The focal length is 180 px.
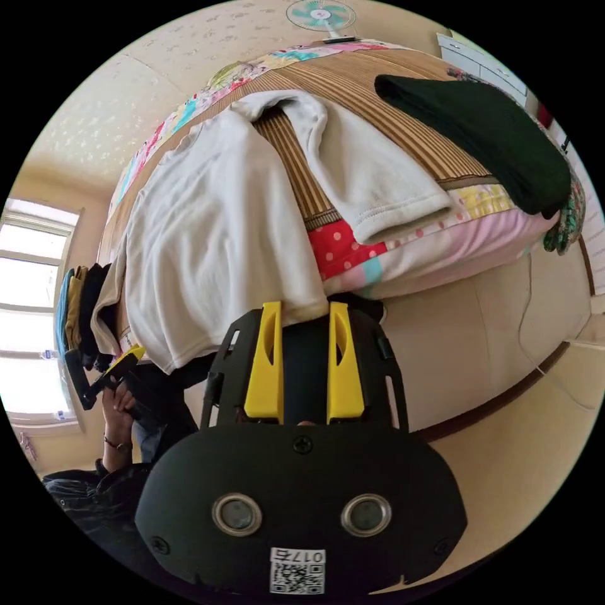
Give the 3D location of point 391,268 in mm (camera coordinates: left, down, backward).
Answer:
(-93, -43, -172)

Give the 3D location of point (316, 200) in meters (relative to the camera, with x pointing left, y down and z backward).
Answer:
(-0.013, -0.119, -0.172)

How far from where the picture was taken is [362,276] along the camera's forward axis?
180 millimetres

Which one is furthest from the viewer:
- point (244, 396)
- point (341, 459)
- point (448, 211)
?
point (448, 211)

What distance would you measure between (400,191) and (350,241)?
0.248 ft

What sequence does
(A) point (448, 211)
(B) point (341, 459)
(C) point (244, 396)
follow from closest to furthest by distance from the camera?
(B) point (341, 459), (C) point (244, 396), (A) point (448, 211)

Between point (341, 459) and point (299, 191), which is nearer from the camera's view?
point (341, 459)

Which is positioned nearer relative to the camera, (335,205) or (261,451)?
(261,451)

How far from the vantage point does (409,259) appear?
163mm

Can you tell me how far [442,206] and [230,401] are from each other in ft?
0.73

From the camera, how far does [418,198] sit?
0.13m

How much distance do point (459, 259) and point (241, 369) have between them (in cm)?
25.5

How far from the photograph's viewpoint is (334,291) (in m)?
0.19

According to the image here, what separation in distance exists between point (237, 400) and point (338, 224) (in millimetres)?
174

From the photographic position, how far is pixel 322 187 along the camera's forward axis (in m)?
0.16

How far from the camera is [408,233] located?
15.3 centimetres

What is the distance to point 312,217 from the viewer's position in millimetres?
172

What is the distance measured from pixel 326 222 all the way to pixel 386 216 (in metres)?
0.06

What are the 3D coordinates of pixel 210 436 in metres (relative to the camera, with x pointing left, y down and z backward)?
(0.031, 0.042, -0.045)

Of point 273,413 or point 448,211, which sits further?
point 448,211

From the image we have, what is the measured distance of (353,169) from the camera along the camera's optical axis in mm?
156

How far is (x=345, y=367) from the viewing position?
76mm

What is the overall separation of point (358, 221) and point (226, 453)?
0.603ft
